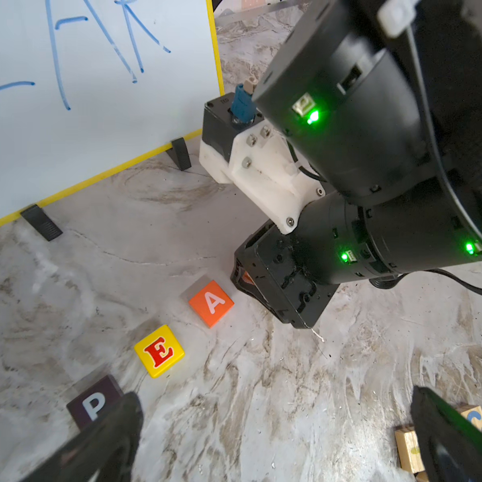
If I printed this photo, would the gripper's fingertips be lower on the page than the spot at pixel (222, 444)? No.
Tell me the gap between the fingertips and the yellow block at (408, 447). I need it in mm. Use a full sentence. The gap from the gripper tips to the yellow block at (408, 447) is around 226 millimeters.
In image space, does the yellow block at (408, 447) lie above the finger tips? No.
